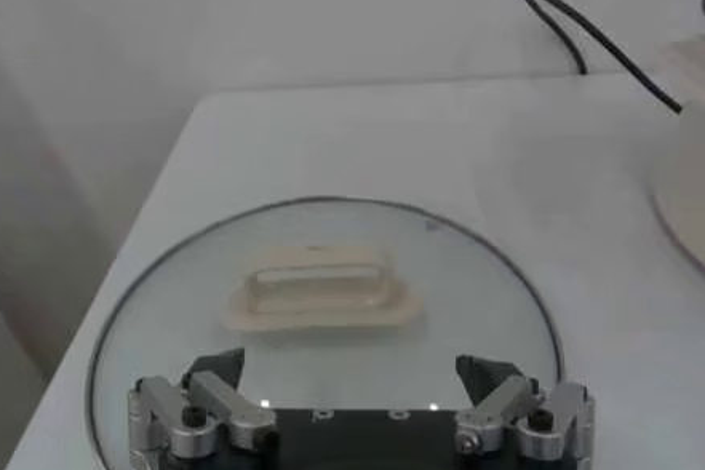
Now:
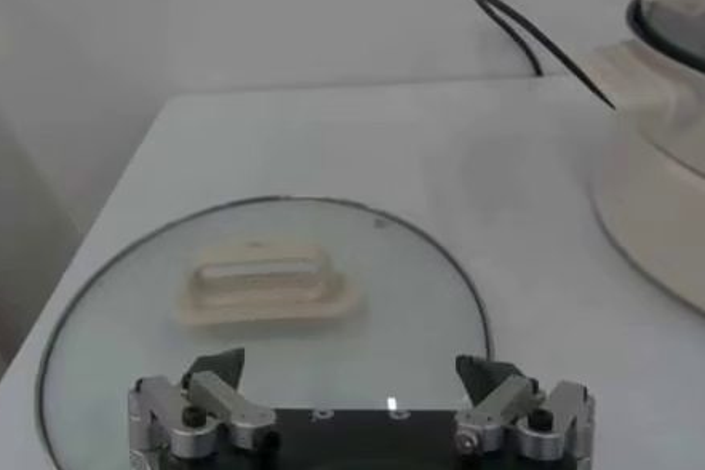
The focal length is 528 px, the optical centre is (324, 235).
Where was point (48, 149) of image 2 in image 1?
[82, 148]
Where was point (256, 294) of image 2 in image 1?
[314, 300]
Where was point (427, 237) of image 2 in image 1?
[483, 241]
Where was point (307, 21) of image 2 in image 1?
[348, 18]
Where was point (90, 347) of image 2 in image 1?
[140, 352]
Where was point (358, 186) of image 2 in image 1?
[406, 187]
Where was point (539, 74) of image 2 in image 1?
[584, 72]
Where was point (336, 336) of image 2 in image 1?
[396, 344]
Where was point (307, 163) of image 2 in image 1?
[351, 164]
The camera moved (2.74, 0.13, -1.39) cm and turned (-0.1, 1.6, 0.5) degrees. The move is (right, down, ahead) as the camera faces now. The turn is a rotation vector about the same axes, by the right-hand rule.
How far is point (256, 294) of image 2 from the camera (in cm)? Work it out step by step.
Match in image 1: (314, 300)
Lens distortion: small
Without the rotation = (314, 300) rotated by (0.1, -1.6, -0.5) degrees = (300, 299)
Disparity in x = 300 - 256 = 44 px
Pixels from centre = 300 - 324 = -24 px
Depth = (focal length * move right - pixels from centre * move ahead) / disparity = (528 * 2.74 - (-24) * (-1.39)) / 44 = (1446.72 - 33.36) / 44 = 1413.36 / 44 = 32.1 cm
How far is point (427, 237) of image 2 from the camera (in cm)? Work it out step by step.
Match in image 1: (483, 241)
Lens distortion: small
Without the rotation = (483, 241) rotated by (0.1, -1.6, -0.5) degrees = (467, 239)
Disparity in x = 467 - 427 = 40 px
Pixels from centre = 467 - 324 = 143 px
Depth = (focal length * move right - pixels from centre * move ahead) / disparity = (528 * 2.74 - 143 * (-1.39)) / 40 = (1446.72 - (-198.77)) / 40 = 1645.49 / 40 = 41.1 cm
